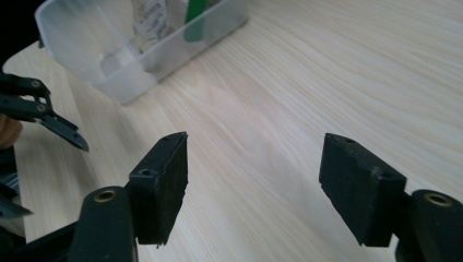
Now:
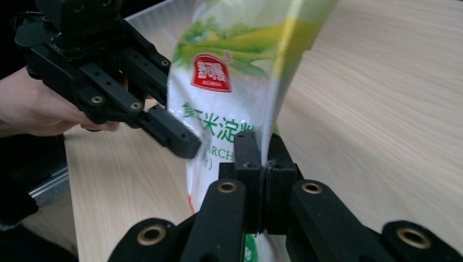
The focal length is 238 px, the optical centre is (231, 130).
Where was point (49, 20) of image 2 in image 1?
moved
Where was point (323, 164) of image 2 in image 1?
[262, 159]
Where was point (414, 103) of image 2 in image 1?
[362, 83]
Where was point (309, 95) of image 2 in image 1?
[257, 78]
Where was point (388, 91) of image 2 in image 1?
[338, 69]
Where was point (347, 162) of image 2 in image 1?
[286, 155]
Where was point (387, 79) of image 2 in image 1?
[339, 54]
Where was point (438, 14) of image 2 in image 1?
out of view
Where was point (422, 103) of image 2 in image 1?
[370, 82]
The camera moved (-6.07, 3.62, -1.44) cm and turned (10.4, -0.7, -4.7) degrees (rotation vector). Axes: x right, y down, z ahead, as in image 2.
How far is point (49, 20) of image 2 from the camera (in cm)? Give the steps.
In image 1: it moved, so can't triangulate
Estimated depth ≈ 16.0 cm
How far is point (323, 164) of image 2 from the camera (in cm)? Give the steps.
In image 1: (262, 159)
Lens distortion: small
Without the rotation = (262, 159) rotated by (-10.4, 0.7, 4.7) degrees = (262, 207)
Shift in x = 262 - 323 = -61 px
Pixels from centre = 262 - 231 = 31 px
Depth = (focal length · move right - pixels from centre · move ahead) / shift = (238 · (-6.07) - 31 · (-1.44)) / (-61) = (-1444.66 - (-44.64)) / (-61) = -1400.02 / (-61) = 23.0 cm
